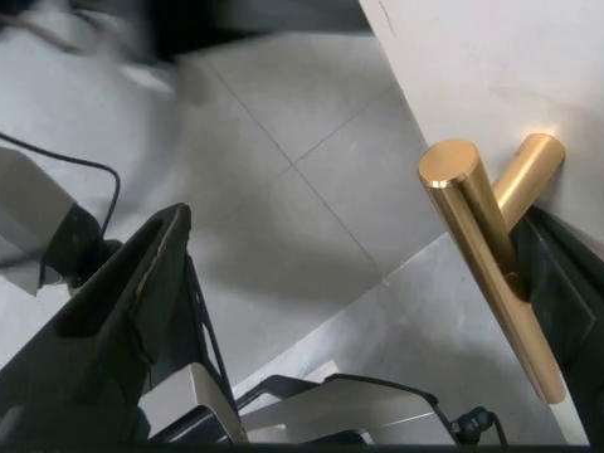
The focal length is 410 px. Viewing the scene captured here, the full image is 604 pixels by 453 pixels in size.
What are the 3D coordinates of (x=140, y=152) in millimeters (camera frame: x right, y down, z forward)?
(-228, -104, 590)

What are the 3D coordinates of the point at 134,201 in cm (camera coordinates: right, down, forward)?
(-25.5, -3.7, 63.4)

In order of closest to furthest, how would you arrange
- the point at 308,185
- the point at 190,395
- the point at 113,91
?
the point at 190,395, the point at 113,91, the point at 308,185

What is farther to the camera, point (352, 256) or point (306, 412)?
point (352, 256)

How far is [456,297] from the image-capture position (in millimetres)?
814

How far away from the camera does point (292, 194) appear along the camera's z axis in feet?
2.361

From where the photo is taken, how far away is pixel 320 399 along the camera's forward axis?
0.587 meters

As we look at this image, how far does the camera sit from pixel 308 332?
38.24 inches

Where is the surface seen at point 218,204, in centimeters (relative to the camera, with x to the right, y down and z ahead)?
(-13.7, -3.6, 68.2)

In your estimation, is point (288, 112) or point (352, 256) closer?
point (288, 112)

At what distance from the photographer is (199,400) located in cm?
38.8

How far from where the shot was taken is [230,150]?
0.628m

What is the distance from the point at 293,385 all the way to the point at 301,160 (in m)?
0.360

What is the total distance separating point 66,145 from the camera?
1.825 feet

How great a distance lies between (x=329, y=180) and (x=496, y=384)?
453 millimetres

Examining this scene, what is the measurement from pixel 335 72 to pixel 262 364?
68.3 centimetres

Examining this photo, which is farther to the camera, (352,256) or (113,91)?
(352,256)

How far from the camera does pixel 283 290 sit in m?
0.856

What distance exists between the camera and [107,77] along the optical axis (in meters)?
0.519

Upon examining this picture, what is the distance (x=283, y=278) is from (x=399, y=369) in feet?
0.951

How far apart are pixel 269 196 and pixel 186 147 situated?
0.542 feet

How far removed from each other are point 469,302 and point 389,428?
363mm

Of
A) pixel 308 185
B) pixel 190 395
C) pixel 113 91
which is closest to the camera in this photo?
pixel 190 395
